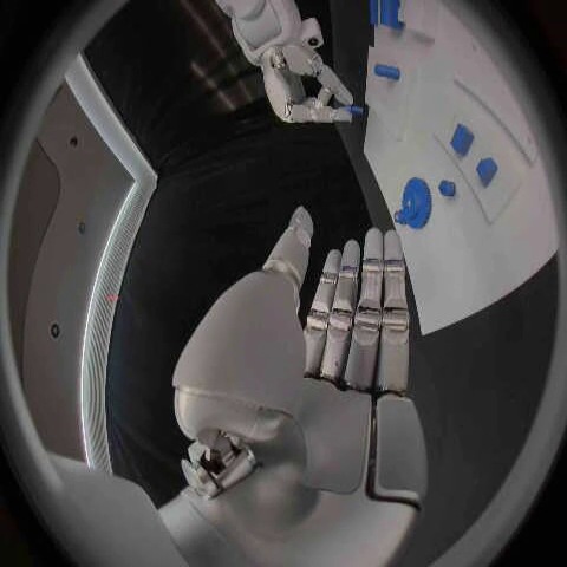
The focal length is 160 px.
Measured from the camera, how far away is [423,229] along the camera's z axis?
18.5cm

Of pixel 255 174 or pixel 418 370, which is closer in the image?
pixel 418 370

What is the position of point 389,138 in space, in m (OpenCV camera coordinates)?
(0.197, -0.219, 0.221)

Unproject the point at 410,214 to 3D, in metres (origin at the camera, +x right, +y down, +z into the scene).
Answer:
(0.186, -0.082, 0.189)

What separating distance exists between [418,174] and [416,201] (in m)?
0.037

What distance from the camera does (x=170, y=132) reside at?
941 millimetres

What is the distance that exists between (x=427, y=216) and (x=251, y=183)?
85.5 centimetres

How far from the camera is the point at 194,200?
95.4 cm

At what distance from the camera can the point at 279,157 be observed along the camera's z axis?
32.23 inches

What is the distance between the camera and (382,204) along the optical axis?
0.325 m

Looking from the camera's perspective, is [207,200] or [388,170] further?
[207,200]

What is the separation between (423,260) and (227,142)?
1.355 meters

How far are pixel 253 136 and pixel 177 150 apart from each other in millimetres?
807

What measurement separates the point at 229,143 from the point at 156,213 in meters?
0.807

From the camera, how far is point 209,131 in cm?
100.3

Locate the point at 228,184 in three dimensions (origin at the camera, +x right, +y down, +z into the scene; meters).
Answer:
(-0.351, -0.479, 0.883)

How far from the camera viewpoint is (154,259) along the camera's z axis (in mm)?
948

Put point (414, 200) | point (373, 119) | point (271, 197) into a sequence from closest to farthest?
point (414, 200) → point (373, 119) → point (271, 197)

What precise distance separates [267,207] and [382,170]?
21.99 inches

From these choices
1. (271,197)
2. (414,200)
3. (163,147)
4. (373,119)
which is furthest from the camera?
(163,147)

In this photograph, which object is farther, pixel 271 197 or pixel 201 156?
pixel 201 156

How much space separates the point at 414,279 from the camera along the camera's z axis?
8.98 inches

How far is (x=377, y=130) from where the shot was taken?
256mm
